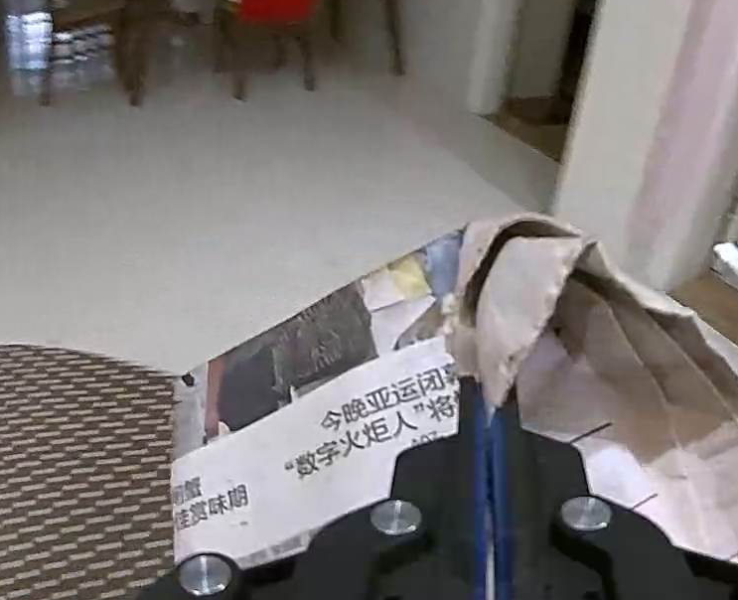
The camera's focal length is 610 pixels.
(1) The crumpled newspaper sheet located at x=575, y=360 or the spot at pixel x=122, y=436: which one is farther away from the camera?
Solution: The spot at pixel x=122, y=436.
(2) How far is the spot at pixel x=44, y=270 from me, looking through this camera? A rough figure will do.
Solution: 164 cm.
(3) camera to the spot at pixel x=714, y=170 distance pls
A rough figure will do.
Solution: 152 cm.
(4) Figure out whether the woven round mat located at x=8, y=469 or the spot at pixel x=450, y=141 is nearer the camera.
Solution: The woven round mat located at x=8, y=469.
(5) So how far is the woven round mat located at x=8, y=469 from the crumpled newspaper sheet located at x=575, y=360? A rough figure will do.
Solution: 31 cm.
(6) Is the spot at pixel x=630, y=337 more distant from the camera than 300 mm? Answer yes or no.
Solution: No.
